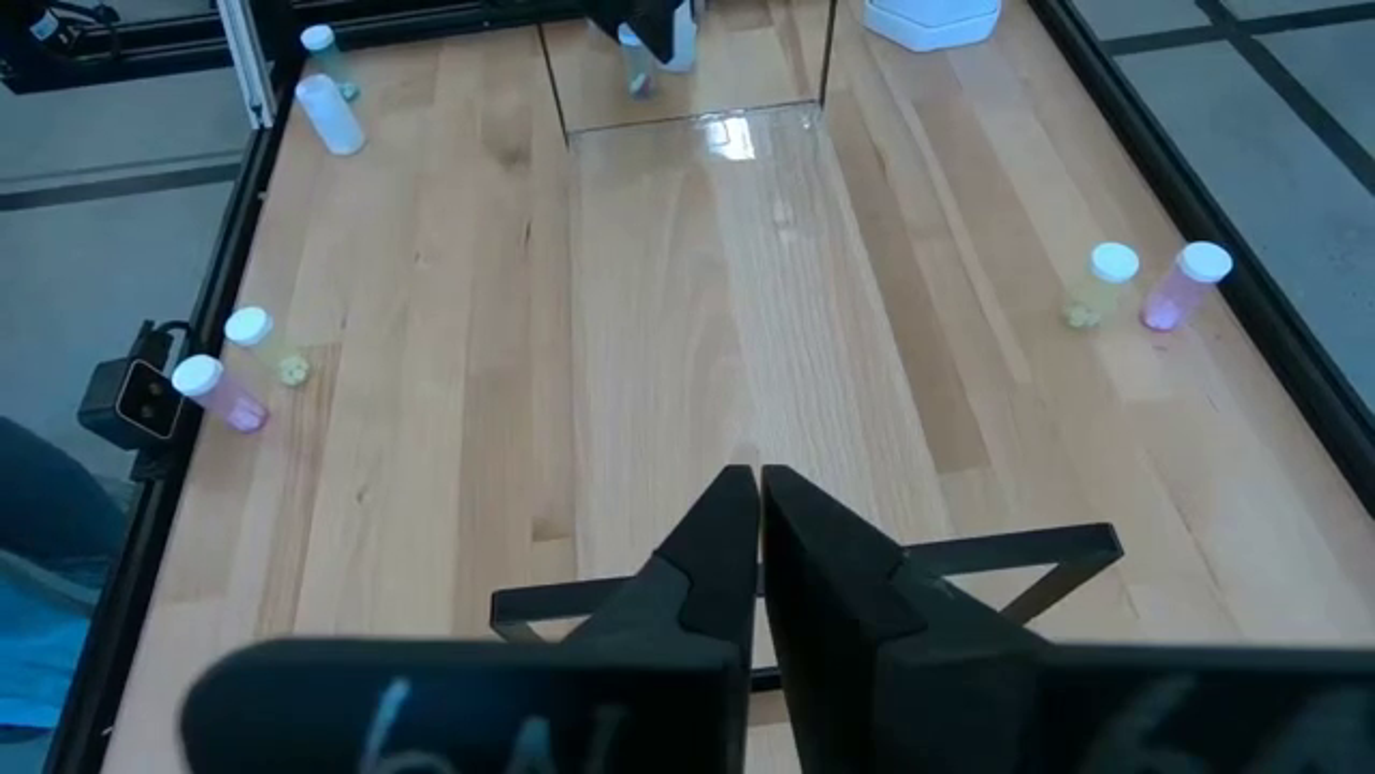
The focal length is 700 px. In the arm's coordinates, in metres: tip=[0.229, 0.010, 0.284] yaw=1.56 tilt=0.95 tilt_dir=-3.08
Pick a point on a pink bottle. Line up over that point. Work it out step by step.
Pink bottle: at (203, 383)
Where the gripper would land: (760, 735)
Gap right in the picture ≈ -0.334 m
Gap up in the picture ≈ 0.188 m
Picture right, in the arm's axes = (cos(yaw), sin(yaw)) = (cos(1.56), sin(1.56)) = (0.011, 1.000)
Picture up, in the arm's axes = (-sin(yaw), cos(yaw)) = (-1.000, 0.011)
Move = gap right · picture right + gap up · picture up = -0.334 · (0.011, 1.000) + 0.188 · (-1.000, 0.011) = (-0.192, -0.332) m
New position = tip + move = (0.229, 0.010) + (-0.192, -0.332) = (0.037, -0.322) m
Length of the move = √((-0.192)² + (-0.332)²) = 0.384 m
Lined up before the move (within 0.02 m)? 0.384 ≥ 0.02, so no
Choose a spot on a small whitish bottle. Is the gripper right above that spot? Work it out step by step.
Small whitish bottle: at (1113, 261)
Where the gripper would land: (760, 735)
Gap right in the picture ≈ 0.228 m
Gap up in the picture ≈ 0.249 m
Picture right, in the arm's axes = (cos(yaw), sin(yaw)) = (cos(1.56), sin(1.56)) = (0.011, 1.000)
Picture up, in the arm's axes = (-sin(yaw), cos(yaw)) = (-1.000, 0.011)
Move = gap right · picture right + gap up · picture up = 0.228 · (0.011, 1.000) + 0.249 · (-1.000, 0.011) = (-0.246, 0.231) m
New position = tip + move = (0.229, 0.010) + (-0.246, 0.231) = (-0.017, 0.241) m
Length of the move = √((-0.246)² + 0.231²) = 0.337 m
Lined up (within 0.02 m)? 0.337 ≥ 0.02, so no
